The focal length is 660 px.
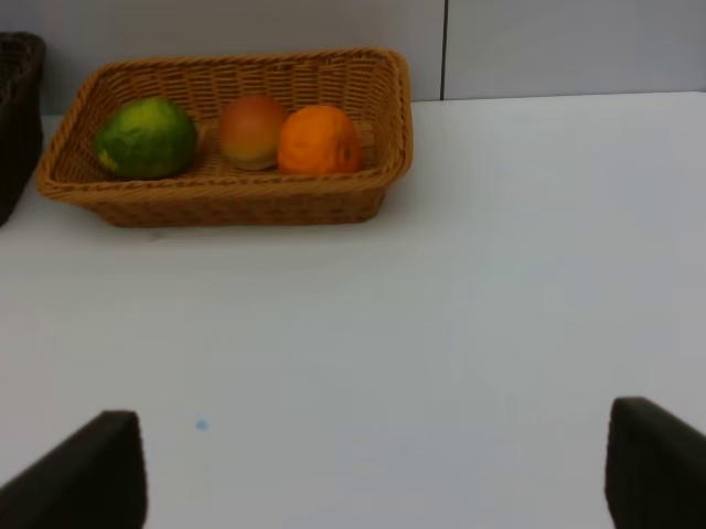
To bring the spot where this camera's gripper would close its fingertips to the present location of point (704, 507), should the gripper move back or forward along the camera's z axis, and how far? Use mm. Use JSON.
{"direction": "back", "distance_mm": 29}

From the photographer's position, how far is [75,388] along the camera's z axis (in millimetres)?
466

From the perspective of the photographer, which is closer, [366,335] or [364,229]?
[366,335]

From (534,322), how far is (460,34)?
1.026ft

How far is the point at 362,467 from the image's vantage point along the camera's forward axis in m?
0.41

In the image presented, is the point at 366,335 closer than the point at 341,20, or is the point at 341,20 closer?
the point at 366,335

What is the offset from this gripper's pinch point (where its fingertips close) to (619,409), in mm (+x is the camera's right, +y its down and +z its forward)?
(41, -7, -6)

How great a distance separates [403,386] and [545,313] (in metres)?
0.12

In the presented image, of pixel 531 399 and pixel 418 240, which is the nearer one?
pixel 531 399

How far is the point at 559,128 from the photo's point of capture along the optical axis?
0.66m

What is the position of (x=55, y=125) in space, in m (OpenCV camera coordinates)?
(-0.310, -0.153, 0.707)

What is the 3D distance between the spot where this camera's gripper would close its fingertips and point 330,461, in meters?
0.31

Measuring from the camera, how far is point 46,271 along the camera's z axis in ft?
1.80

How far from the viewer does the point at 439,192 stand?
1.968 ft

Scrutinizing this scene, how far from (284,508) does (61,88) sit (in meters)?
0.52

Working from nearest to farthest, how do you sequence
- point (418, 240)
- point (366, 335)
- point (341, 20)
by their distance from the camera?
point (366, 335), point (418, 240), point (341, 20)

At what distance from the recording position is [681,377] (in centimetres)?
45.0

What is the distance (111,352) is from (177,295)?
66mm

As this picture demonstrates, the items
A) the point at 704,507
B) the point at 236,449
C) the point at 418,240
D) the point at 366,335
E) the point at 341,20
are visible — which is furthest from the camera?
the point at 341,20

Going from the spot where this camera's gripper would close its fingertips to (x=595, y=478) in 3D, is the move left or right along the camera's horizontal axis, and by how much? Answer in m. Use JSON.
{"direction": "right", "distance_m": 0.141}

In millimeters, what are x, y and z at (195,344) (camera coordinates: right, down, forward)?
(-114, 55, 488)

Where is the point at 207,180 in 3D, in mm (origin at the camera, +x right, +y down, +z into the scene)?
(-112, -71, 524)

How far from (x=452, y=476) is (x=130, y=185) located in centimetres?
32.6

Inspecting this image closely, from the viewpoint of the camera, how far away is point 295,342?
1.594 feet

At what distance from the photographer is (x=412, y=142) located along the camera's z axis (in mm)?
550

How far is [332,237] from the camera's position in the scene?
0.56 meters

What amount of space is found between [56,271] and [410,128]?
12.43 inches
